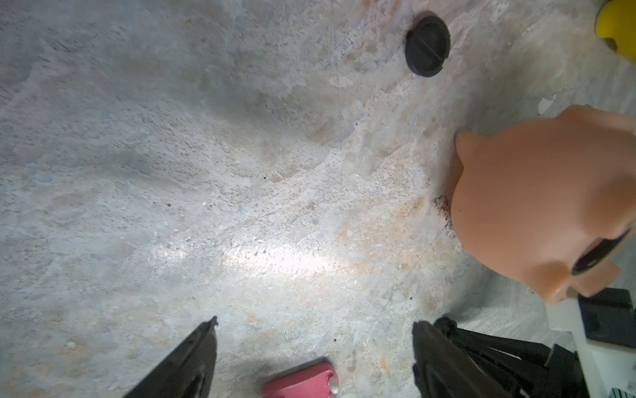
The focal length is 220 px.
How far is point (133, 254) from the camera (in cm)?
14.6
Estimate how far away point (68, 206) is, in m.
0.129
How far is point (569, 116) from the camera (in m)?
0.145
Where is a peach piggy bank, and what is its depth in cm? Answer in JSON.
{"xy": [544, 203], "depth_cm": 13.6}
